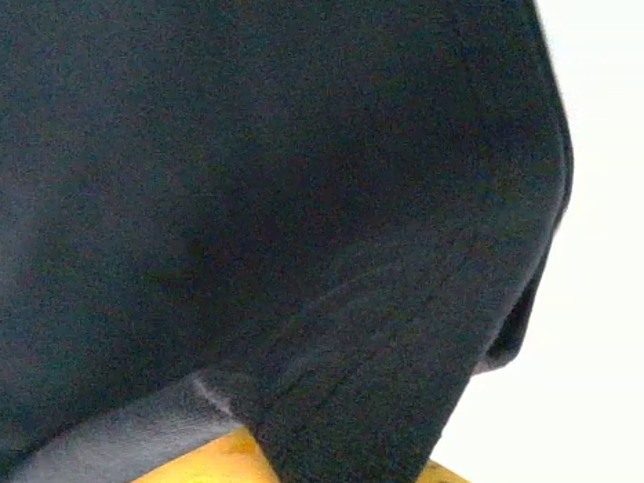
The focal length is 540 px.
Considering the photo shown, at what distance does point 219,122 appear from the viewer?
219mm

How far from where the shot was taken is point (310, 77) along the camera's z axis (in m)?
0.21

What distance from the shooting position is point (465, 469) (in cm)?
21.4

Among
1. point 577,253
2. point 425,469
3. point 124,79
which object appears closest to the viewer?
point 425,469

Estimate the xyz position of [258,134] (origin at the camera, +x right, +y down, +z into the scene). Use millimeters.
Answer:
(-25, -43, 216)

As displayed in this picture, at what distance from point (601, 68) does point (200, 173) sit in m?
0.15

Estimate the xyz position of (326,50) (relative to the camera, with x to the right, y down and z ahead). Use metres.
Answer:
(0.001, -0.072, 0.204)

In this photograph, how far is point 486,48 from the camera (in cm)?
19.7

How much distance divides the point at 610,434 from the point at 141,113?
0.22 m

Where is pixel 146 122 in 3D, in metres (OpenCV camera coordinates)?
(-0.074, -0.050, 0.227)

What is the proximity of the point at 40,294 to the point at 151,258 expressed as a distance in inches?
2.54

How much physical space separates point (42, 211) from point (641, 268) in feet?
0.82

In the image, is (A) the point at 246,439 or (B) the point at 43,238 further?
(B) the point at 43,238

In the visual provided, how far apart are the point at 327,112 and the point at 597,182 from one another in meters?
0.10

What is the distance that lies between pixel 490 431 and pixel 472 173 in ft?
0.32

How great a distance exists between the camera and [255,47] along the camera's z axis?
0.689 ft

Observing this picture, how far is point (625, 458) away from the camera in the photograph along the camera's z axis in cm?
19.7

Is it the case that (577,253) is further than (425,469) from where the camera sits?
Yes

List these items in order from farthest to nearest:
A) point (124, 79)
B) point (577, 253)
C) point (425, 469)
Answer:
point (124, 79) > point (577, 253) > point (425, 469)

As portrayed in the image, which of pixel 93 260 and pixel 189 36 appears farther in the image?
pixel 93 260

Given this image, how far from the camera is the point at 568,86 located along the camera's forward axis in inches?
7.64

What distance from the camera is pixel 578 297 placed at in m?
0.20

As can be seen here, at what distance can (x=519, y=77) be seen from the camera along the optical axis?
0.647ft
